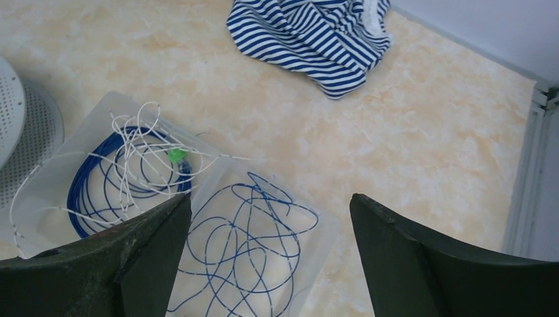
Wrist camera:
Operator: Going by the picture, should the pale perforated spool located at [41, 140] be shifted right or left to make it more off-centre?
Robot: left
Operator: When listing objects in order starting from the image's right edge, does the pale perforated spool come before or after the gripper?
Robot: after
